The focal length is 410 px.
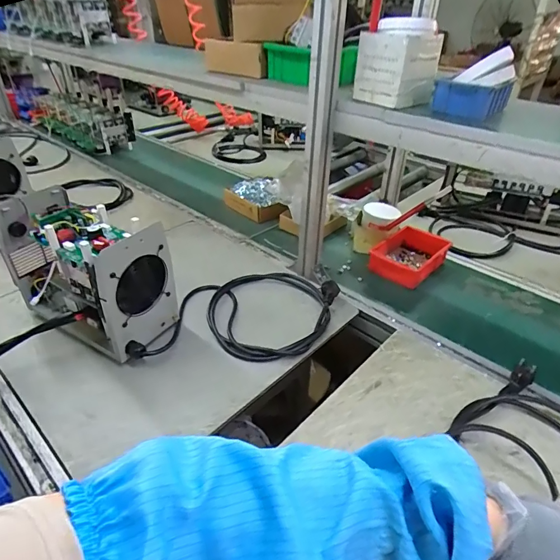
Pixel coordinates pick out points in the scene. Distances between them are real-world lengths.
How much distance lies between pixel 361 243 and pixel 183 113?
136.8 cm

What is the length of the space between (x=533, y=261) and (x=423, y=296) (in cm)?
34.5

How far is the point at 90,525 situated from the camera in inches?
7.96

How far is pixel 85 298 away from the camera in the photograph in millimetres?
745

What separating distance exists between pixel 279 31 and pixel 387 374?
849 mm

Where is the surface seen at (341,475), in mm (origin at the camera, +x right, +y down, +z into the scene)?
(37, 120, 250)

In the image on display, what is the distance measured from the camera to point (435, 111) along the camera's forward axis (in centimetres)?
69.3

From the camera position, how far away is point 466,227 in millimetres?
1215

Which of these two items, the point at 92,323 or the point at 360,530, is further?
the point at 92,323

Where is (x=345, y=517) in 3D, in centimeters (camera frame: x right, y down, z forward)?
(3.6, 13.1, 22.6)

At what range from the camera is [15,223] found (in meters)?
0.758

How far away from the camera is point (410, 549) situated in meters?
0.225

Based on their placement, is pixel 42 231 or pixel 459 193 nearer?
pixel 42 231

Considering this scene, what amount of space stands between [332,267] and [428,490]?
80.1cm

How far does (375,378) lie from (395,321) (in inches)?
7.03

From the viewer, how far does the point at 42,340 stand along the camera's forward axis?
2.526 ft

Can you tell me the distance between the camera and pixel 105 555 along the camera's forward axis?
0.195 m

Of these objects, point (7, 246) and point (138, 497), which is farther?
point (7, 246)

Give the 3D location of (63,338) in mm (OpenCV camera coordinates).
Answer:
(-415, 112, 784)

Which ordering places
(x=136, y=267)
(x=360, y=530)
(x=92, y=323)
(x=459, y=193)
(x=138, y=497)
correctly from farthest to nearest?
(x=459, y=193), (x=92, y=323), (x=136, y=267), (x=360, y=530), (x=138, y=497)

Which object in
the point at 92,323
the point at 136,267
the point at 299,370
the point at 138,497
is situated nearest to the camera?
the point at 138,497

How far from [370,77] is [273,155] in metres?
1.074

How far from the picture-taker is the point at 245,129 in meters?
1.960
